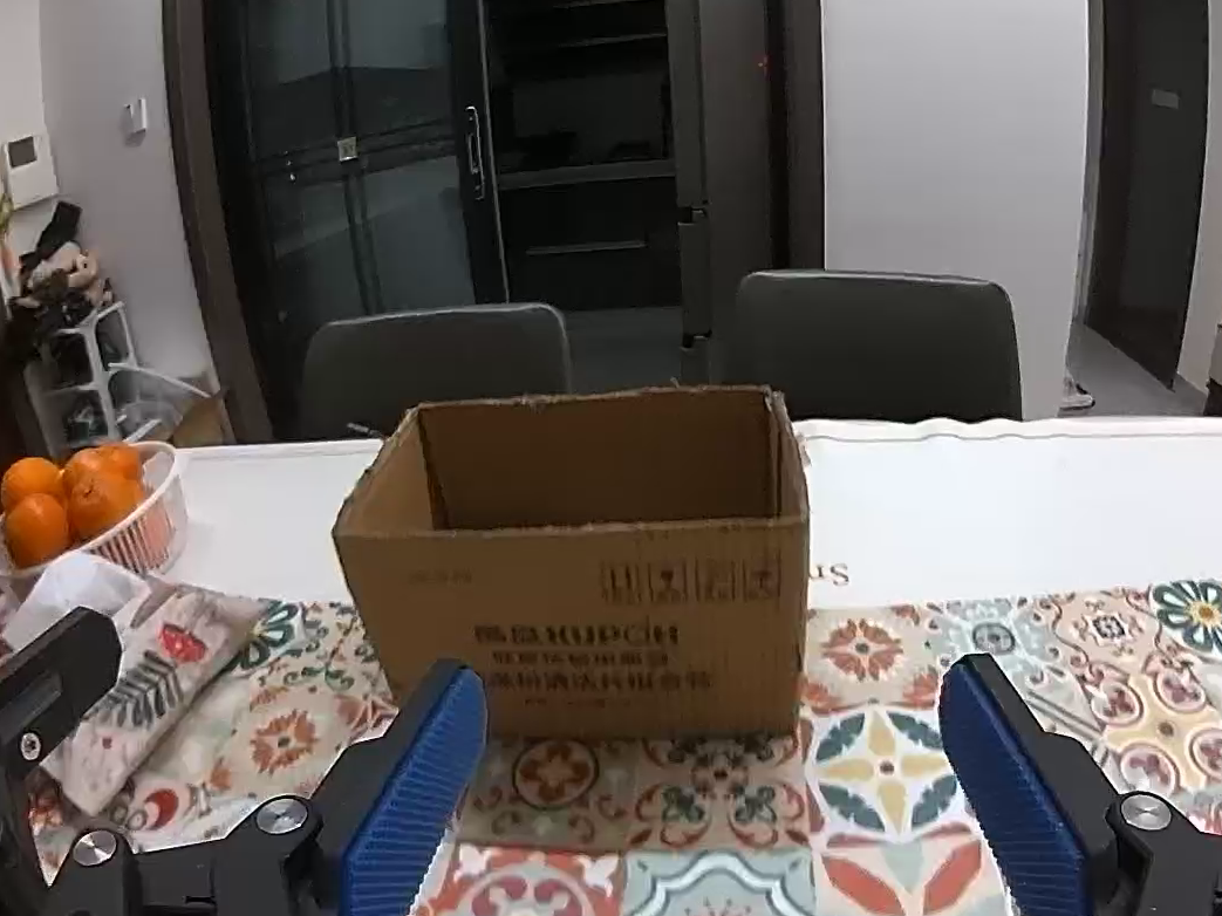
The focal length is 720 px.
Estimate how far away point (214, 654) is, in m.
0.411
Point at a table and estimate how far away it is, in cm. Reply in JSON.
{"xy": [1107, 490], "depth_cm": 59.6}
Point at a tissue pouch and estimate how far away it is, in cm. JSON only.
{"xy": [147, 663], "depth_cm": 35.8}
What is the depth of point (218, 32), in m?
1.236
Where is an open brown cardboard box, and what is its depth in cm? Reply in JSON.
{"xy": [581, 572], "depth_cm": 31.9}
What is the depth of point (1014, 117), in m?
1.281
